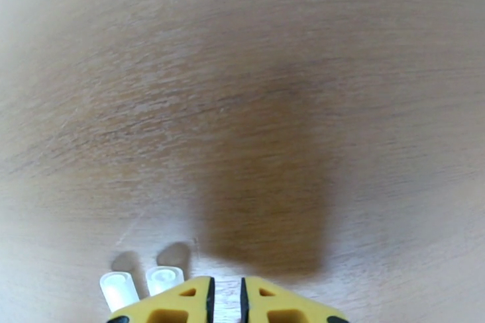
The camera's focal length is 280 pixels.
How much space is there between your fingertips and the white cap at <116, 284>? (Unit: mm) Number only.

55

